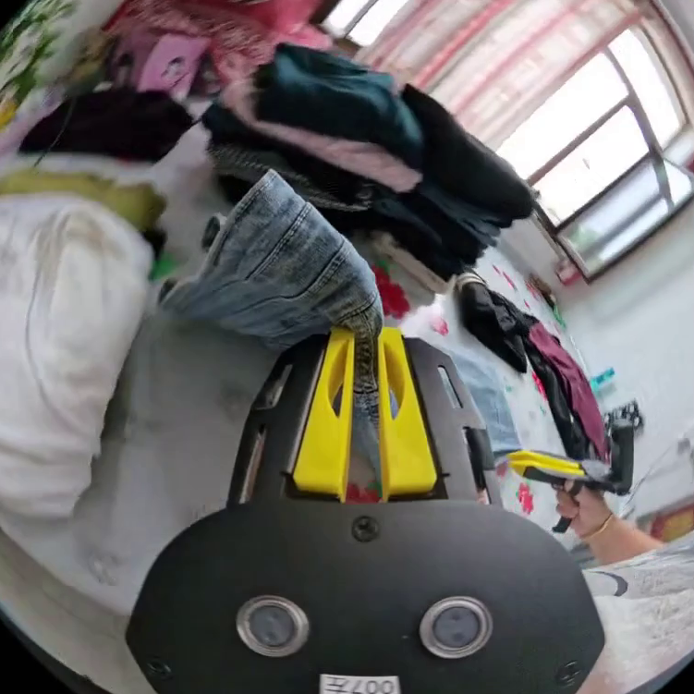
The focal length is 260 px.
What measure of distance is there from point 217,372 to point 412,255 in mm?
676

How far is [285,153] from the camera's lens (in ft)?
1.477

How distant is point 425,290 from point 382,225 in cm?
28.3

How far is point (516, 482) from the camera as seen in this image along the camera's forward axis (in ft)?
1.976

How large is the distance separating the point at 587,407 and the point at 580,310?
193.6 cm

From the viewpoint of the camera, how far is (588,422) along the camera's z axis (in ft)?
3.313

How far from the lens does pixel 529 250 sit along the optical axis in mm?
2397

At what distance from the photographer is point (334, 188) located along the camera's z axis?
0.506 metres

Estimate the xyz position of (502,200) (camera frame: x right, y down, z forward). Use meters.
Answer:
(0.434, -0.410, 0.576)

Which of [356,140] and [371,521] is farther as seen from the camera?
[356,140]

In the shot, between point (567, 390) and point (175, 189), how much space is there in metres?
1.831

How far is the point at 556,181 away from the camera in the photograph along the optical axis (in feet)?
6.363

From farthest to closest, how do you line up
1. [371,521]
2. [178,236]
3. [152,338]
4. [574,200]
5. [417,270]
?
[574,200] → [417,270] → [178,236] → [152,338] → [371,521]

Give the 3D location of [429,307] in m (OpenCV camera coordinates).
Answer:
(0.275, -0.132, 0.834)

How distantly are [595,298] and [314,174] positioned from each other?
3.359m

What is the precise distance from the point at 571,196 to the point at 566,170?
333mm

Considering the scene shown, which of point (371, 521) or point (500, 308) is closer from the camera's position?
point (371, 521)

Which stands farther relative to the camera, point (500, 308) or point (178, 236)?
point (500, 308)

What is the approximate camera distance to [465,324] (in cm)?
90.9

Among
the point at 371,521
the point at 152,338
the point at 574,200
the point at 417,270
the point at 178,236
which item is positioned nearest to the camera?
the point at 371,521

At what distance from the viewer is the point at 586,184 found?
69.83 inches

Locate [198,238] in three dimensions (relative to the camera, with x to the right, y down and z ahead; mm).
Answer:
(-326, -225, 483)

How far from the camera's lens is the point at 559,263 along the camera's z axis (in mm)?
2365
